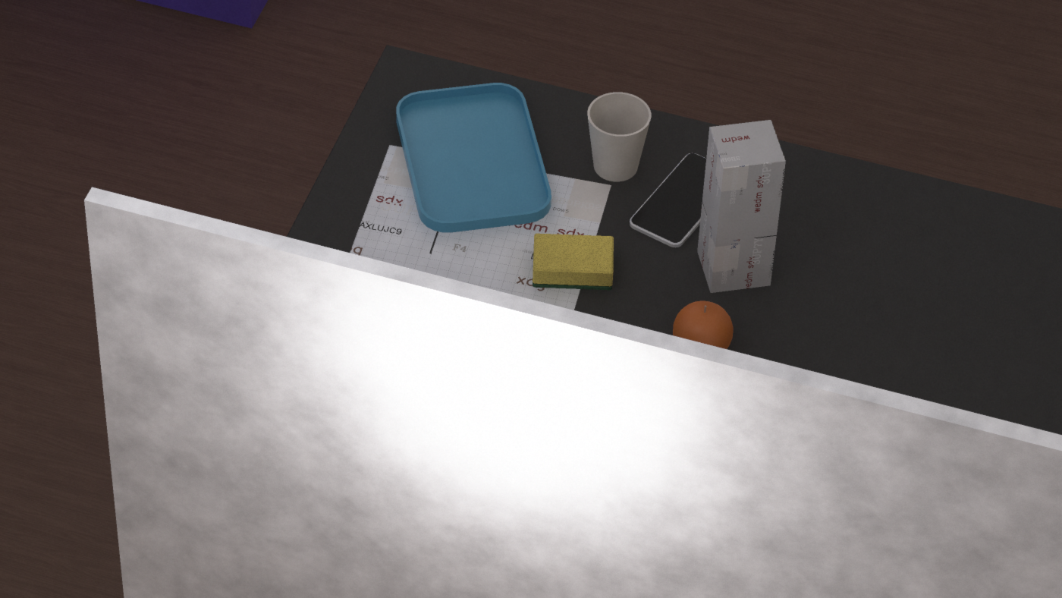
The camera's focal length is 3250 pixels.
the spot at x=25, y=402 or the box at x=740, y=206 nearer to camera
the box at x=740, y=206
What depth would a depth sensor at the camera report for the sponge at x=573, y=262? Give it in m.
4.01 m
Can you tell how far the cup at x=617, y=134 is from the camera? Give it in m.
4.08 m
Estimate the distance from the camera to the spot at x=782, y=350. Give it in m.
3.97 m
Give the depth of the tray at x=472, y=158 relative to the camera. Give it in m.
4.17 m
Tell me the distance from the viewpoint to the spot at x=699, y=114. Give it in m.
5.16 m
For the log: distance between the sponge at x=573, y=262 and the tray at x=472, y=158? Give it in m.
0.25 m
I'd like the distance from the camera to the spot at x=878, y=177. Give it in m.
4.18 m
